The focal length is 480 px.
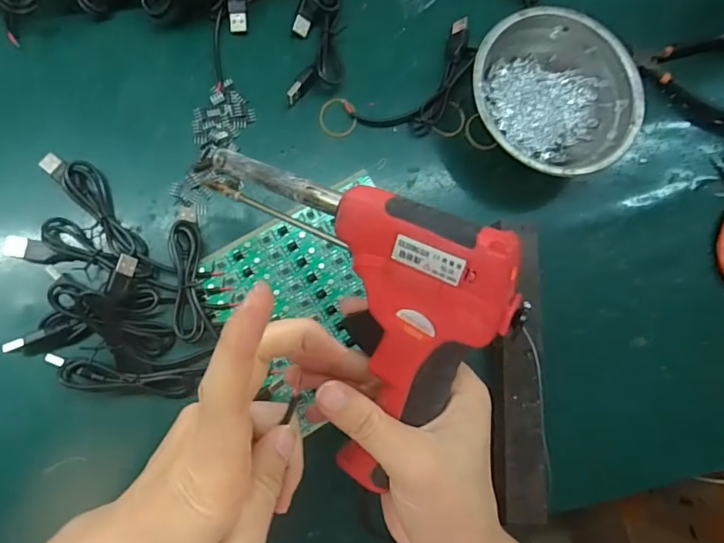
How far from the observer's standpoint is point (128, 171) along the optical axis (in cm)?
32.9

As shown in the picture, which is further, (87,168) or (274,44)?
(274,44)

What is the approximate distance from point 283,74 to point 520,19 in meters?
0.178

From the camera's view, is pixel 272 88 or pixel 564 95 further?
pixel 564 95

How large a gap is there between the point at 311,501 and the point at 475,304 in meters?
0.199

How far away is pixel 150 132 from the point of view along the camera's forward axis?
1.100 ft

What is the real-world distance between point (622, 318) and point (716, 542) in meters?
0.596

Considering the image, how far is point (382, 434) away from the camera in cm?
22.5

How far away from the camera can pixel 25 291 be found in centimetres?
30.3

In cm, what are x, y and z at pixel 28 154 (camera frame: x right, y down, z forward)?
(-23.6, -8.3, 31.6)

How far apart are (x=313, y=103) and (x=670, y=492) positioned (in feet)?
2.722

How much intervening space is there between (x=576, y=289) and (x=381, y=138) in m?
0.185

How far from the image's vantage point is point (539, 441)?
0.345 meters

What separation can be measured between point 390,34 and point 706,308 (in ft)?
1.060

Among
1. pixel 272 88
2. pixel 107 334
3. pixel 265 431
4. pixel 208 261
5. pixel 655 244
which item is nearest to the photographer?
pixel 265 431

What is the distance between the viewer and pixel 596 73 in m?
0.397

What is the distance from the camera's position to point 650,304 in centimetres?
39.5

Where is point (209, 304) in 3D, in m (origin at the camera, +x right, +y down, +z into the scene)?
(-0.107, 0.023, 0.326)

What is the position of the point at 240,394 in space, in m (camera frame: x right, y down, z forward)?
(-0.042, 0.042, 0.161)

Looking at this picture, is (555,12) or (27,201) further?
(555,12)

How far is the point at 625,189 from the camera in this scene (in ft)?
1.340

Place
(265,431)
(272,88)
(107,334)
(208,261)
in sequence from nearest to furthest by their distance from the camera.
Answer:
(265,431), (107,334), (208,261), (272,88)

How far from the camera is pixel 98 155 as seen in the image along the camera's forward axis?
323 mm
